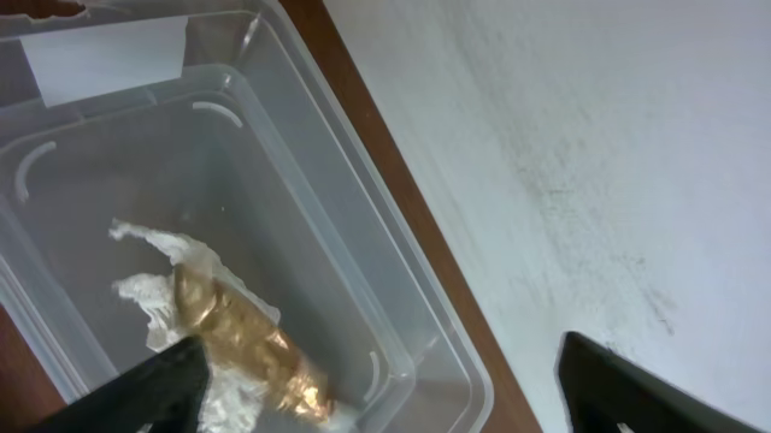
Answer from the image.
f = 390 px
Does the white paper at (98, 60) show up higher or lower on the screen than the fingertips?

Higher.

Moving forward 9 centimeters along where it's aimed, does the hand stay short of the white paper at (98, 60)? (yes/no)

Yes.

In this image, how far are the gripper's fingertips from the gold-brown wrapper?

15.3 centimeters.

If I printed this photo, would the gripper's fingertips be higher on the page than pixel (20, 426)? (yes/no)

Yes.

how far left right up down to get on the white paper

Left 16.5 centimeters; up 5.6 centimeters.

